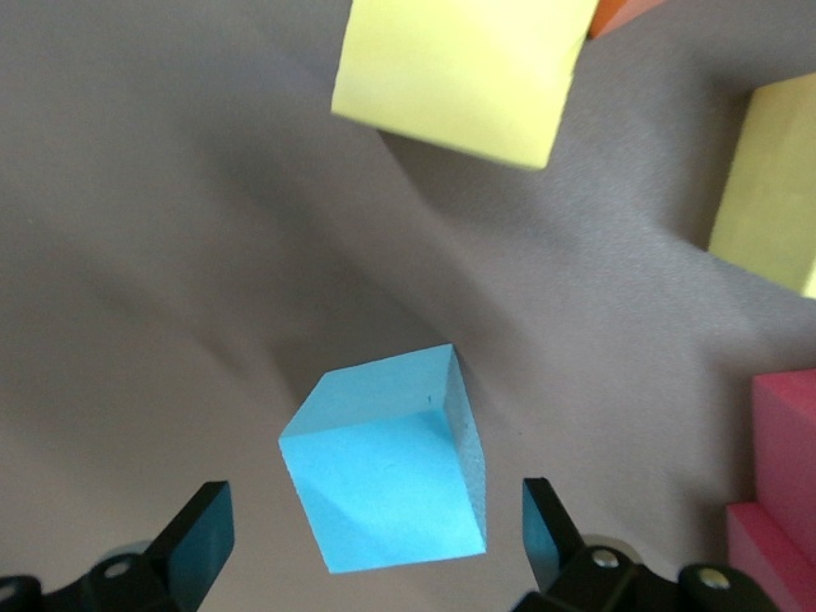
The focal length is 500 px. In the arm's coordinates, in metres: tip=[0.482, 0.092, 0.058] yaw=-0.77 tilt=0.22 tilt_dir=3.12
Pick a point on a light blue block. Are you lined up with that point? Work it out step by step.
Light blue block: at (385, 464)
Going straight down, the gripper lands at: (379, 484)
Gap right in the picture ≈ 0.002 m
Gap up in the picture ≈ 0.008 m
Picture right, in the arm's axes = (cos(yaw), sin(yaw)) = (cos(-0.77), sin(-0.77)) = (0.718, -0.696)
Picture up, in the arm's axes = (-sin(yaw), cos(yaw)) = (0.696, 0.718)
Move = gap right × picture right + gap up × picture up = 0.002 × (0.718, -0.696) + 0.008 × (0.696, 0.718) = (0.007, 0.004) m
New position = tip + move = (0.482, 0.092) + (0.007, 0.004) = (0.489, 0.096) m
Distance to move = √(0.007² + 0.004²) = 0.008 m
Lined up (within 0.02 m)? 0.008 < 0.02, so yes
